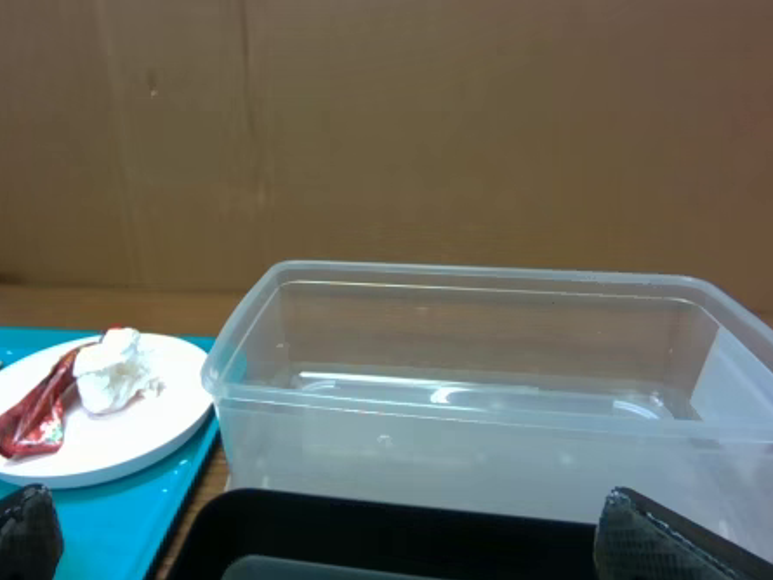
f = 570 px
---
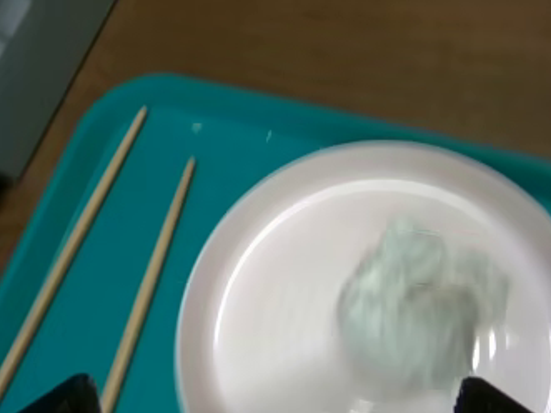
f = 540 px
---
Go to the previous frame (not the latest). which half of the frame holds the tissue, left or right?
left
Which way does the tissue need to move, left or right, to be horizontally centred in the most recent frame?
left
